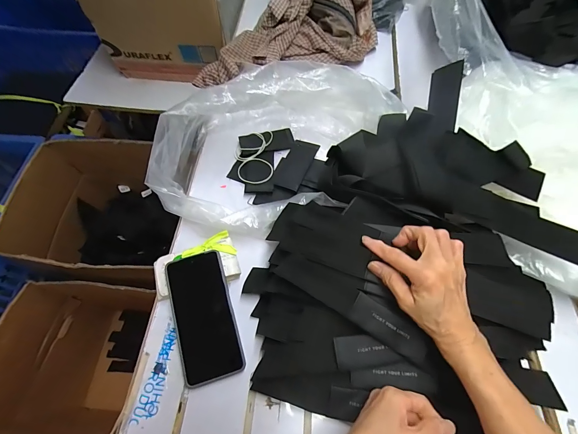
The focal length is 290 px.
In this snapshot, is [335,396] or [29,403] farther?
[29,403]

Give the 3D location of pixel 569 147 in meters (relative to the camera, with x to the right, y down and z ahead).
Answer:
(0.366, -0.090, 0.372)

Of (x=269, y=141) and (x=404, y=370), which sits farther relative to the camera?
(x=269, y=141)

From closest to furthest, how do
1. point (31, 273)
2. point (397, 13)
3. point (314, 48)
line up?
point (314, 48)
point (397, 13)
point (31, 273)

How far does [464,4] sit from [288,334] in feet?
1.87

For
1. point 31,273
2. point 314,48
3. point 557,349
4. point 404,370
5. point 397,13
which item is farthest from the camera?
point 31,273

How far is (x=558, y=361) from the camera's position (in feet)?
1.29

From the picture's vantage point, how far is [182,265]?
0.41m

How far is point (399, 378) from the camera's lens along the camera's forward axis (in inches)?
13.65

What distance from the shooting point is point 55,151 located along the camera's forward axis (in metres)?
0.88

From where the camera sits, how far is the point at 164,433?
0.34 metres

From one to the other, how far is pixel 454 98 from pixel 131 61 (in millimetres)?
729

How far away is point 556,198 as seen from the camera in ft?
1.24

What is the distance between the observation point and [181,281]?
40.6 centimetres

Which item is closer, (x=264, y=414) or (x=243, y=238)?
(x=264, y=414)

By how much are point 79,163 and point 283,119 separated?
2.637 ft

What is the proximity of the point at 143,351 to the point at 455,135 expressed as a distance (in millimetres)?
536

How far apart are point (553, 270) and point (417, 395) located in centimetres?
24.7

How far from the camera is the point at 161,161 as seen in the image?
1.395 feet

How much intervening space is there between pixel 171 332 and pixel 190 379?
0.07m

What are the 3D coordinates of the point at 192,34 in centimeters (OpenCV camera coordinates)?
(-21.9, -41.3, 64.5)

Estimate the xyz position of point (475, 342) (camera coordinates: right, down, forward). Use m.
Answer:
(0.191, 0.128, 0.293)

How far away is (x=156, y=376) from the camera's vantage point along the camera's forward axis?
0.37 m
